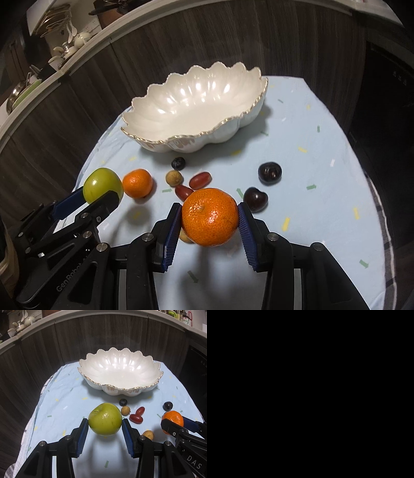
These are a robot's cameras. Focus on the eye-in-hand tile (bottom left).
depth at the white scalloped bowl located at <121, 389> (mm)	198
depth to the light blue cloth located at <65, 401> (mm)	254
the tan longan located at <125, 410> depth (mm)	205
